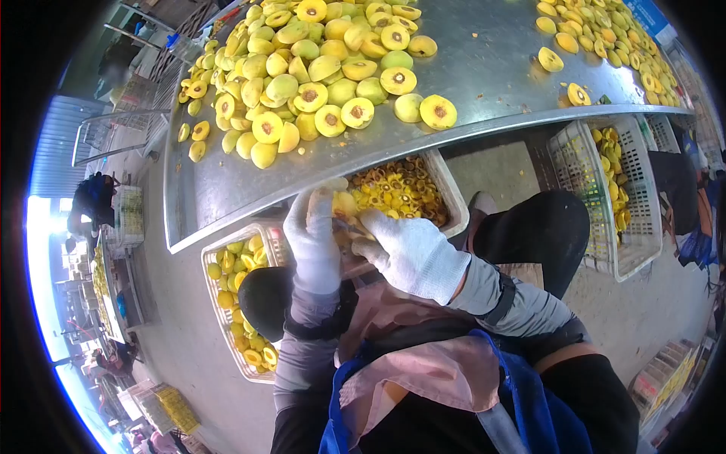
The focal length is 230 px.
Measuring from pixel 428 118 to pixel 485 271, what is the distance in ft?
0.843

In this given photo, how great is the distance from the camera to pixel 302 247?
0.802ft

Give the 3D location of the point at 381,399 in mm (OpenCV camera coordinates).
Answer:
(0, 167, 183)

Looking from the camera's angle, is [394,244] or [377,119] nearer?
[394,244]

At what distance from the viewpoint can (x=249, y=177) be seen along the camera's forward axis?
449 mm

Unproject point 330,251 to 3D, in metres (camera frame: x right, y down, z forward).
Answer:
(-0.056, 0.025, 0.254)

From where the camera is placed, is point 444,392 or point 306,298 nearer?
point 444,392

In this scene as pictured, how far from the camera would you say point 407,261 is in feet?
0.753

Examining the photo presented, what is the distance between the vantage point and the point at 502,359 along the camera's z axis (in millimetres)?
189

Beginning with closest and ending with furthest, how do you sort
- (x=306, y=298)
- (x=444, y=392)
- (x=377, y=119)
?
(x=444, y=392) → (x=306, y=298) → (x=377, y=119)

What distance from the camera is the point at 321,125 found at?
0.381 metres

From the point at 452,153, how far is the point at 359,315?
0.596 meters

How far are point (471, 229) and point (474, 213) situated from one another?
0.056 m

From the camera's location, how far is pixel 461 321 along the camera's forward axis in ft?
1.192

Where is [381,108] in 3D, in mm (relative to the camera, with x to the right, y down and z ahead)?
(1, -233, 406)

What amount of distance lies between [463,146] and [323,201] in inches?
26.33

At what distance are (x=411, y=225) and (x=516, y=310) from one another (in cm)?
16.8

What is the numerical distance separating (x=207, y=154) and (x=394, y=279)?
0.603 meters

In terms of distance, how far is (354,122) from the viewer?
1.228 ft

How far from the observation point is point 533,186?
0.697m

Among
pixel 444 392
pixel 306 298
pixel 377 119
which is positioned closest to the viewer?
pixel 444 392

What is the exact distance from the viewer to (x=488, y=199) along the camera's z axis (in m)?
0.697
